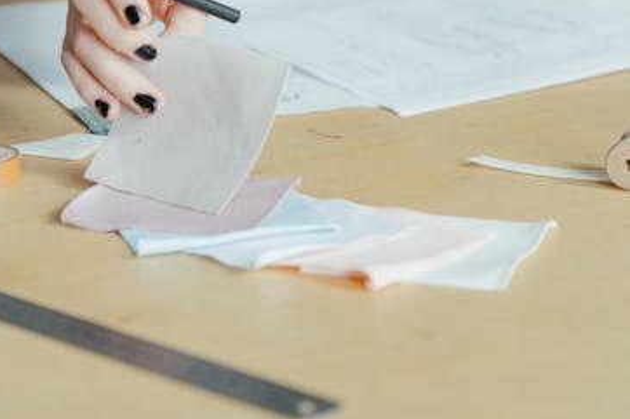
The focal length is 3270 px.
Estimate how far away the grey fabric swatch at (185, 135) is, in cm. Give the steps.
Endpoints: (231, 41), (151, 201)
Actual span: about 9.1 cm
Apparent span = sqrt((231 - 151)^2 + (201 - 41)^2) = 179 px
Distance from the camera = focal length * actual span / apparent span = 3270 * 9.1 / 179 = 166.2 cm
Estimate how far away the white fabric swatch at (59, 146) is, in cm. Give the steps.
Endpoints: (15, 149), (101, 143)
Actual span: about 4.6 cm
Apparent span = sqrt((101 - 15)^2 + (149 - 143)^2) = 86 px
Distance from the camera = focal length * actual span / apparent span = 3270 * 4.6 / 86 = 174.9 cm
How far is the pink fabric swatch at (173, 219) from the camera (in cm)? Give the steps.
Endpoints: (60, 215), (277, 203)
Actual span: about 10.9 cm
Apparent span = sqrt((277 - 60)^2 + (215 - 203)^2) = 217 px
Distance from the camera = focal length * actual span / apparent span = 3270 * 10.9 / 217 = 164.3 cm
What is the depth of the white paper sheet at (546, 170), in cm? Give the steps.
Endpoints: (467, 162), (608, 178)
Actual span: about 7.3 cm
Apparent span = sqrt((608 - 467)^2 + (178 - 162)^2) = 142 px
Distance from the camera = focal length * actual span / apparent span = 3270 * 7.3 / 142 = 168.1 cm
